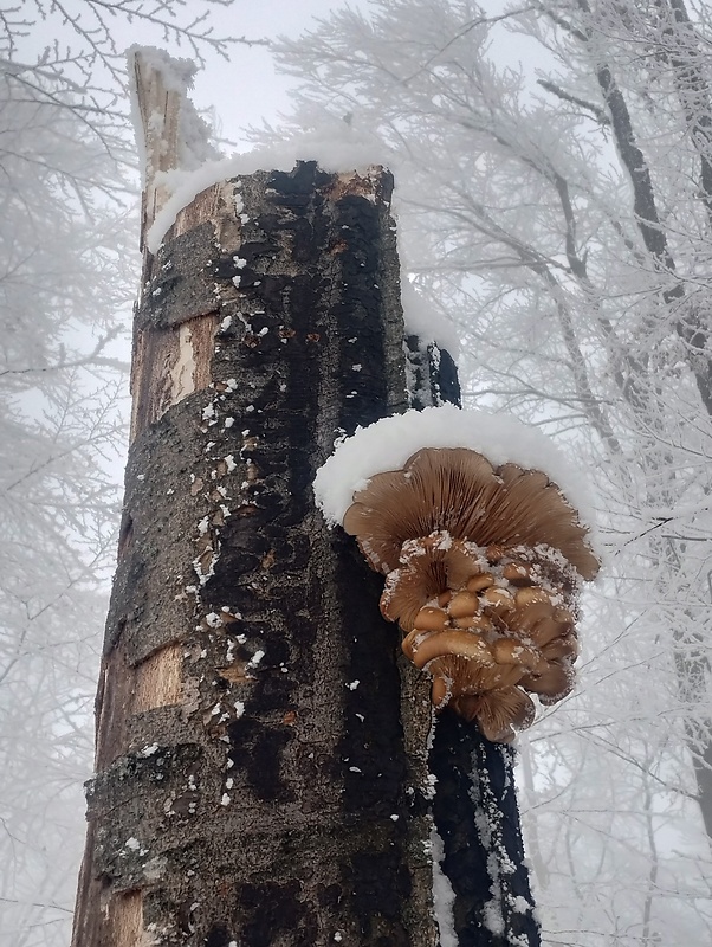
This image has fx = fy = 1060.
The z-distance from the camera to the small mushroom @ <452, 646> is 77 centimetres.
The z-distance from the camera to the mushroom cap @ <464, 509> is 83 centimetres.
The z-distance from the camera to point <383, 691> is 82 centimetres.
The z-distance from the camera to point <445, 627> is 78 centimetres.
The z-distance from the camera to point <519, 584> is 80 centimetres.
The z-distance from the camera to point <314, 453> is 90 centimetres.
